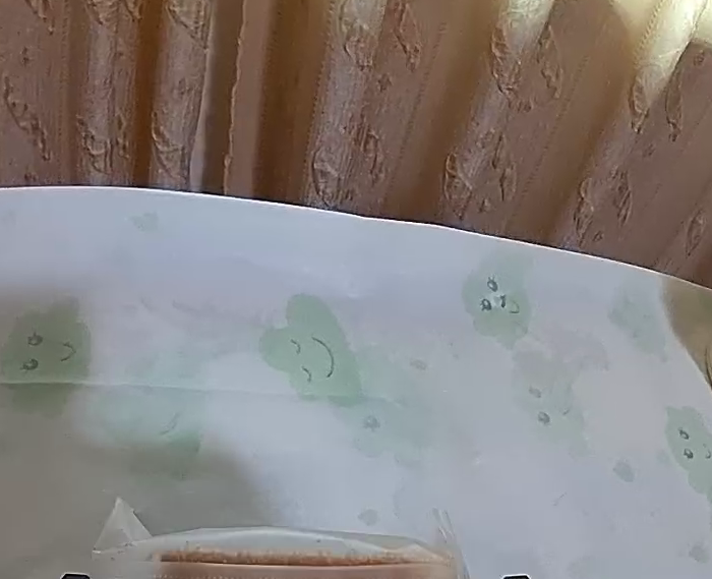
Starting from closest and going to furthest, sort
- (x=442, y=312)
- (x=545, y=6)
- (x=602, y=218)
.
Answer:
(x=442, y=312) → (x=545, y=6) → (x=602, y=218)

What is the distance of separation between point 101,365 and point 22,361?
3.6 cm

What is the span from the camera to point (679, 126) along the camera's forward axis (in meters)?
0.901

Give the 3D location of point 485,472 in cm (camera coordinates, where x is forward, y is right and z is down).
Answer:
(26.7, 5.9, 8.0)

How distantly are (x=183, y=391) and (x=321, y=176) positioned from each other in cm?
54.0

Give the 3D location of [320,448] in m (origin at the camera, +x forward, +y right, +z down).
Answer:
(0.254, -0.014, 0.066)

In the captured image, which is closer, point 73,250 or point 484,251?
point 73,250

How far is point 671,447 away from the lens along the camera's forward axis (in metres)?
0.317

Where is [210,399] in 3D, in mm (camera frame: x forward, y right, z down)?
(258, -62, 46)

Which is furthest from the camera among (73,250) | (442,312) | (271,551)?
(442,312)

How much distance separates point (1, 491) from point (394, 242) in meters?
0.231

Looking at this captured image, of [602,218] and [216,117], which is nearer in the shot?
[216,117]

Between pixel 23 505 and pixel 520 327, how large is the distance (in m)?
0.270

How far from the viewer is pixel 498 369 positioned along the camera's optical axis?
1.047 ft

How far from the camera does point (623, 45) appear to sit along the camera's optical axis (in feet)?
2.509

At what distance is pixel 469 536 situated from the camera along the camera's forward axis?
24.0 cm

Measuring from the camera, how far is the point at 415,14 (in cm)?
74.9

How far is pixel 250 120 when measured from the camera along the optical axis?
80.9 centimetres

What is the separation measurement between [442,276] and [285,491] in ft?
0.537

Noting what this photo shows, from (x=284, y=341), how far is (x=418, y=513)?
0.103 meters

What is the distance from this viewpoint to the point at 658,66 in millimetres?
735

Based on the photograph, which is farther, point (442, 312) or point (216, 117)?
point (216, 117)

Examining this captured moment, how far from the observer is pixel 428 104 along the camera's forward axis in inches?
32.39
